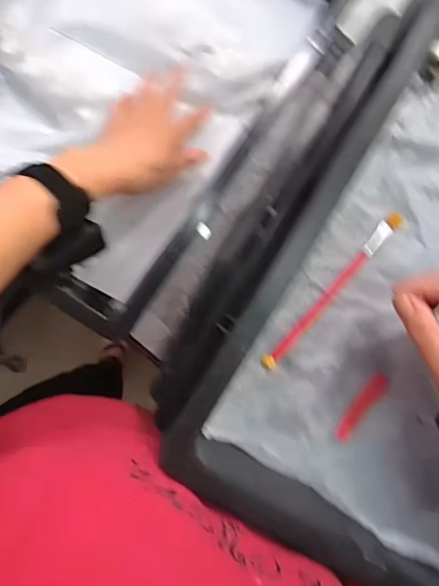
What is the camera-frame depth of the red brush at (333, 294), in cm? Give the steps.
Edge pixels: (398, 214), (264, 367)
Actual size across the line of sight ≈ 16.3 cm
Size in pixels = √((398 − 264)² + (367 − 214)²) = 203 px
Focal length ≈ 500 px
Distance = focal length × actual size ÷ size in pixels = 500 × 16.3 ÷ 203 = 40.1 cm
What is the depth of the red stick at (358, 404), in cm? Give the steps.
Edge pixels: (386, 376), (335, 437)
Actual size across the line of sight ≈ 6.4 cm
Size in pixels = √((386 − 335)² + (437 − 376)²) = 80 px
Distance = focal length × actual size ÷ size in pixels = 500 × 6.4 ÷ 80 = 40.0 cm
